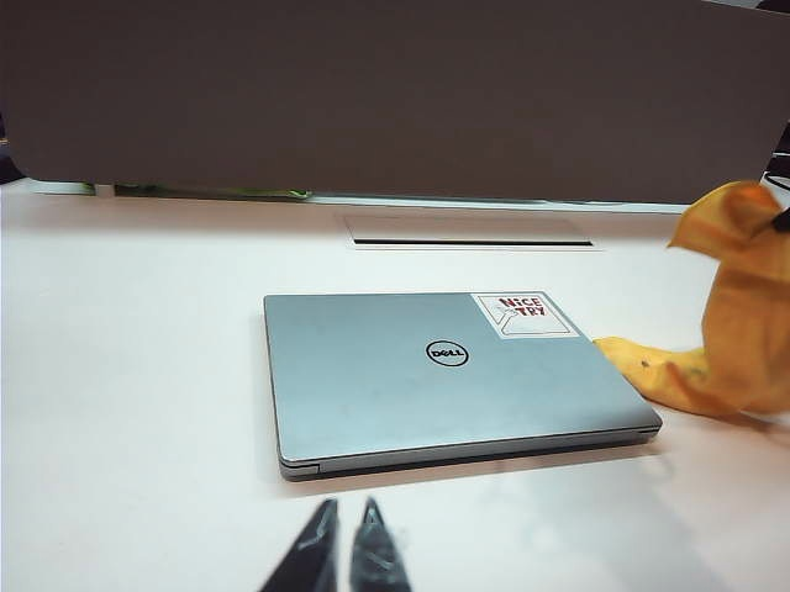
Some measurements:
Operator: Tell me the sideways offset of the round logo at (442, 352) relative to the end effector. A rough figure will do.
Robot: 0.04 metres right.
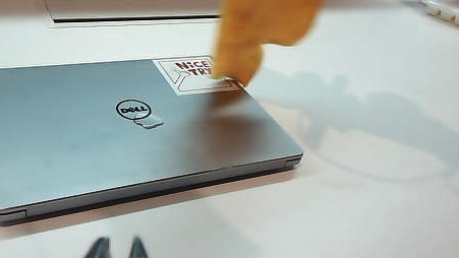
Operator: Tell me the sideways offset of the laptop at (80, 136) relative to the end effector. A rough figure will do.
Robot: 0.08 metres left.
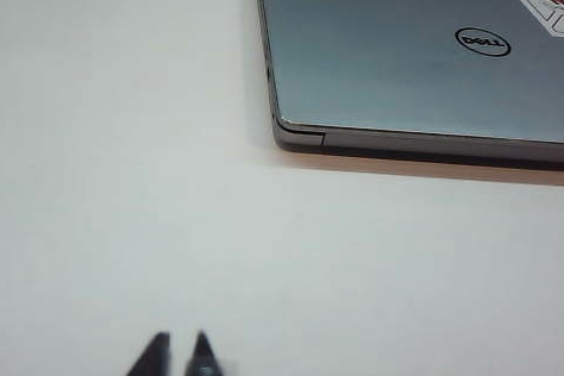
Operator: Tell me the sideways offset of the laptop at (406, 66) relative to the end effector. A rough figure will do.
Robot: 0.12 metres right.
